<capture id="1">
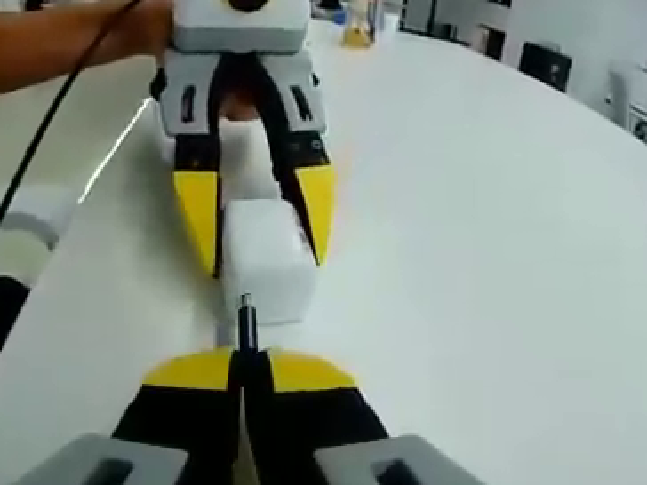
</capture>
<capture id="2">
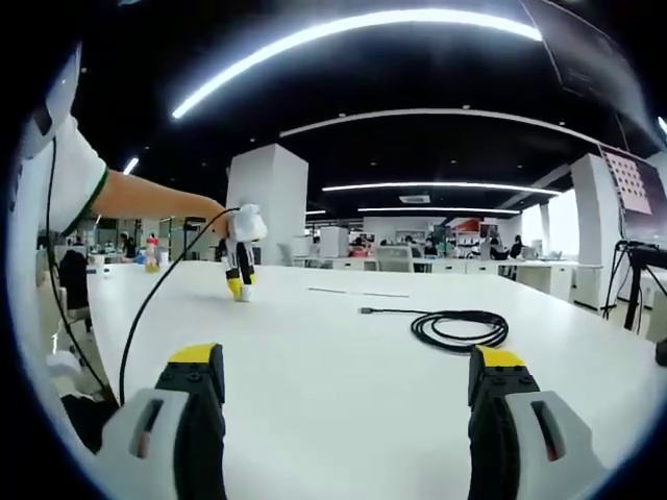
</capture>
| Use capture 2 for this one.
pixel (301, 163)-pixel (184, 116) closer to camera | pixel (184, 116) |
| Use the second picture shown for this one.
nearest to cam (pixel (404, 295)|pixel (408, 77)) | pixel (404, 295) |
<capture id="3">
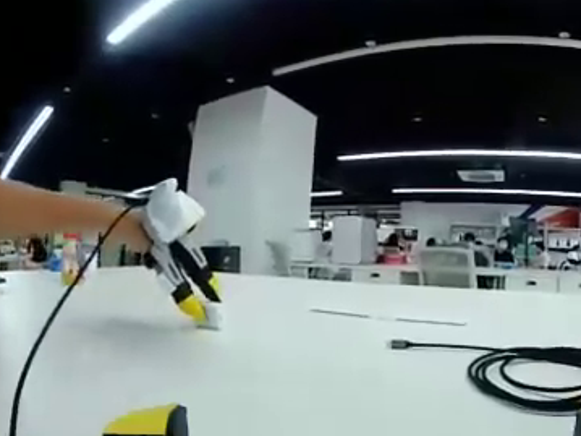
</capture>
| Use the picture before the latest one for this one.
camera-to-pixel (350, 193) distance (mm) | 5722 |
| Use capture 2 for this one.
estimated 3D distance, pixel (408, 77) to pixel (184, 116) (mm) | 3113 |
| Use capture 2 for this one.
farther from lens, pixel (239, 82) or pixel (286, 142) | pixel (286, 142) |
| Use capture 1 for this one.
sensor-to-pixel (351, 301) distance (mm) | 184 |
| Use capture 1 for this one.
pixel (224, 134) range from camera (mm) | 316 |
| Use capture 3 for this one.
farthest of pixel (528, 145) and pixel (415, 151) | pixel (415, 151) |
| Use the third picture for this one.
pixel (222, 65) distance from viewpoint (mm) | 3408 |
